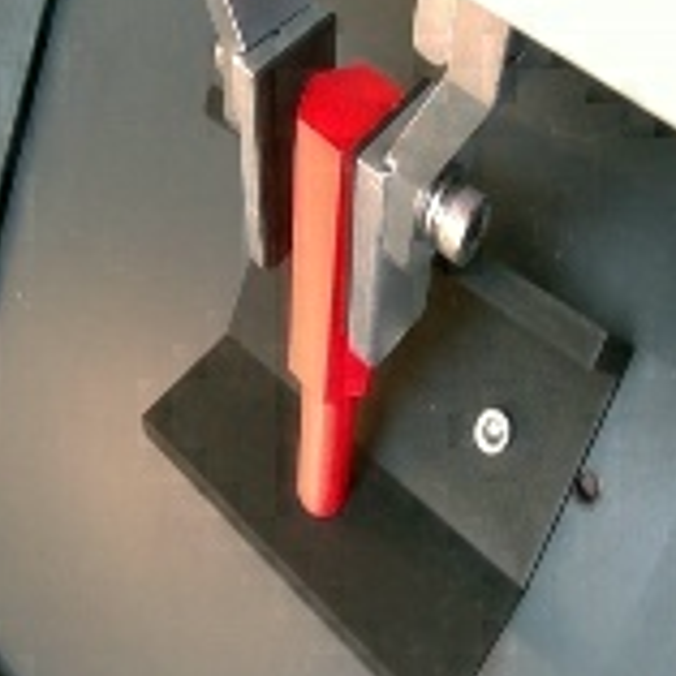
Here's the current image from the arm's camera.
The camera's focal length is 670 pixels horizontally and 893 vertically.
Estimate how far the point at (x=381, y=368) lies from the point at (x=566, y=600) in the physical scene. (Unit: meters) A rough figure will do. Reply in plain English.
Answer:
It comes to 0.07 m.
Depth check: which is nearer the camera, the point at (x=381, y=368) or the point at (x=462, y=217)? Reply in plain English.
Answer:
The point at (x=462, y=217), I think.
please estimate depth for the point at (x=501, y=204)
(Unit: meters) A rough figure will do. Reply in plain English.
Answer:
I'd say 0.20 m.
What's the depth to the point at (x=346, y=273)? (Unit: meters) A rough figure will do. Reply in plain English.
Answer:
Estimated at 0.14 m.
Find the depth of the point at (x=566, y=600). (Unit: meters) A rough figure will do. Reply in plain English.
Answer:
0.19 m from the camera.
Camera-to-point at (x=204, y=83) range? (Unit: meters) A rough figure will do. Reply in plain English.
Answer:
It's about 0.26 m away.
